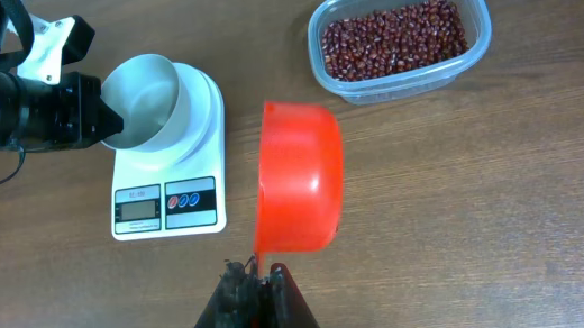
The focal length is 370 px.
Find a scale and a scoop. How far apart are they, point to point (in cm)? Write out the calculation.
Scale: pixel (167, 185), depth ≈ 44.0 cm
Scoop: pixel (300, 199), depth ≈ 9.4 cm
Difference across the image ≈ 12.9 cm
Depth difference = 44.0 - 9.4 = 34.6 cm
Distance = √(difference across the image² + depth difference²) = √(12.9² + 34.6²) = 36.9 cm
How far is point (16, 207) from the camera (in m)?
0.55
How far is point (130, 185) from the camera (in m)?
0.46
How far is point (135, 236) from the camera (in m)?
0.44
